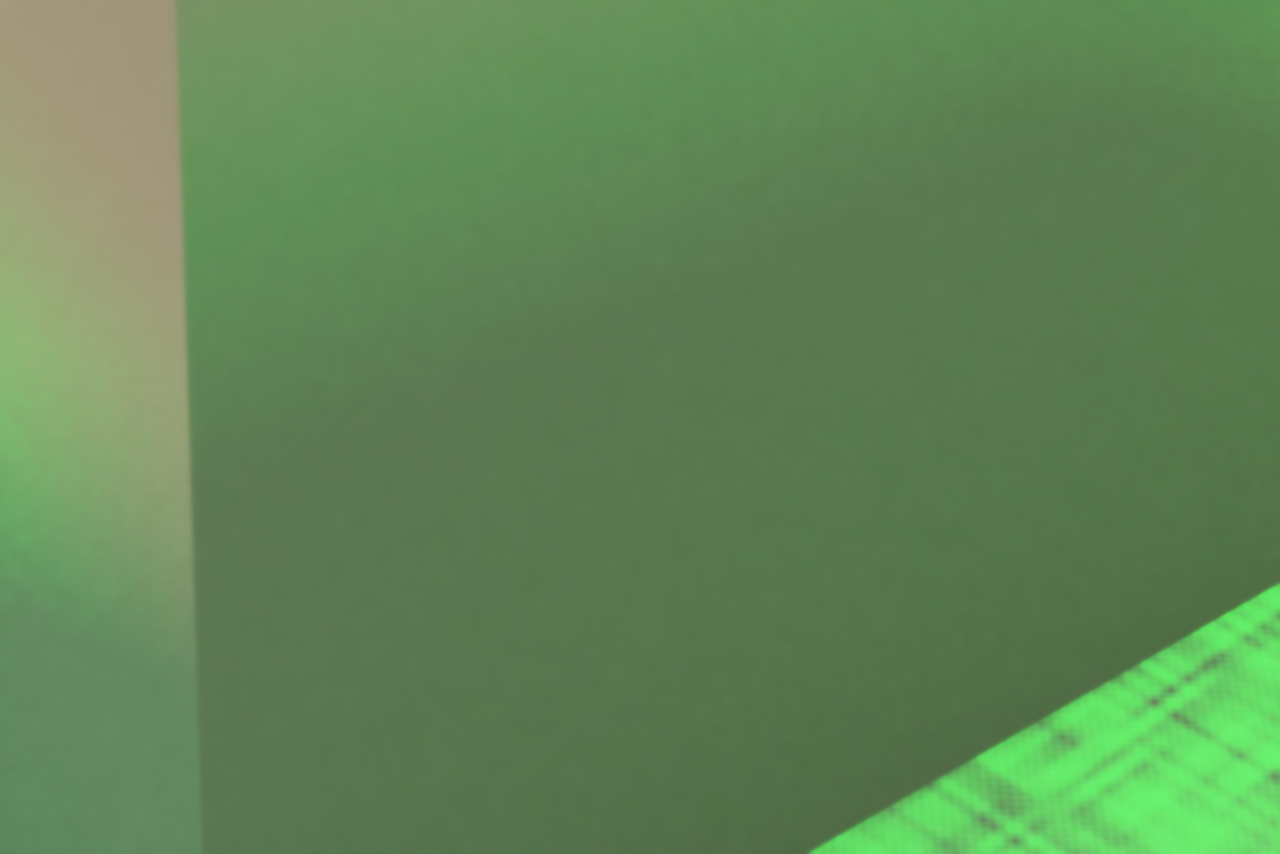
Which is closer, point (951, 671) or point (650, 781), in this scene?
point (650, 781)

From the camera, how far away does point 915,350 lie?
43.0 centimetres

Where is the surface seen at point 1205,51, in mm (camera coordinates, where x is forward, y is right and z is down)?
(440, 64, -42)

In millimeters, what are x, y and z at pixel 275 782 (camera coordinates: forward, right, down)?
(391, -37, 36)

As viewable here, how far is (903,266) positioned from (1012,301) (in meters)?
0.022

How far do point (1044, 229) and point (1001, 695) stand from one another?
6.9cm

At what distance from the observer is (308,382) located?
0.365 meters

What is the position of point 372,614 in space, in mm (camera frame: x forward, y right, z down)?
(388, -27, 19)

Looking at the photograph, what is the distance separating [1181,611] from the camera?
49.8cm

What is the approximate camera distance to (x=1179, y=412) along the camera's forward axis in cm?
47.4

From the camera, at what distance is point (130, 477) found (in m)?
0.370

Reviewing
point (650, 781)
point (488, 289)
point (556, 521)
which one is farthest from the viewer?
point (650, 781)

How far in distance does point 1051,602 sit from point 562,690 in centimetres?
8.3

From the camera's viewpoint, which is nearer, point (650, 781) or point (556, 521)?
point (556, 521)

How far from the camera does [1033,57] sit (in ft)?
1.372

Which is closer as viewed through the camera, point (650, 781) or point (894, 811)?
point (650, 781)

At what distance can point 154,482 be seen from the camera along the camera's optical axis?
1.203 ft

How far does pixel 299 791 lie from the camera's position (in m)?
0.394

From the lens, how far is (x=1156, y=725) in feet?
1.600

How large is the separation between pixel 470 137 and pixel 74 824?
0.306ft

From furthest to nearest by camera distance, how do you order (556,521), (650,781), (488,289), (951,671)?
1. (951,671)
2. (650,781)
3. (556,521)
4. (488,289)

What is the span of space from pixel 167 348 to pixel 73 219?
16 mm
